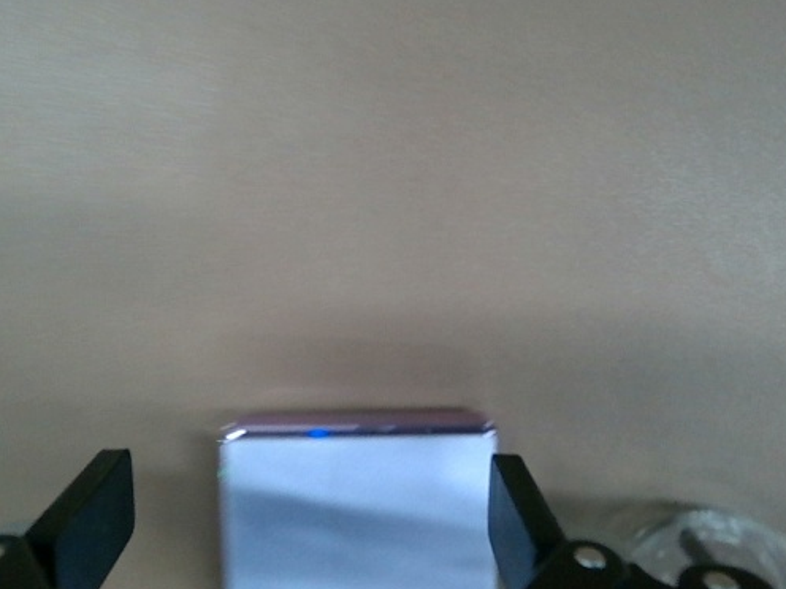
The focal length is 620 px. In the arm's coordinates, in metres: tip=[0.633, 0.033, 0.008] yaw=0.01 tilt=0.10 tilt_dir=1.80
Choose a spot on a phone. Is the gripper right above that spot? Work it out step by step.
Phone: pixel (357, 521)
Going straight down, the gripper lands at: (320, 452)
Error right in the image ≈ 0.010 m
Error up in the image ≈ -0.020 m
Image right, in the arm's axes = (cos(yaw), sin(yaw)) = (cos(0.01), sin(0.01)) = (1.000, 0.010)
Image up, in the arm's axes = (-sin(yaw), cos(yaw)) = (-0.010, 1.000)
Move = error right × image right + error up × image up = 0.010 × (1.000, 0.010) + (-0.020) × (-0.010, 1.000) = (0.010, -0.020) m
New position = tip + move = (0.633, 0.033) + (0.010, -0.020) = (0.643, 0.013) m
Distance to move = √(0.010² + (-0.020)²) = 0.022 m
Lined up (within 0.02 m)? 0.022 ≥ 0.02, so no
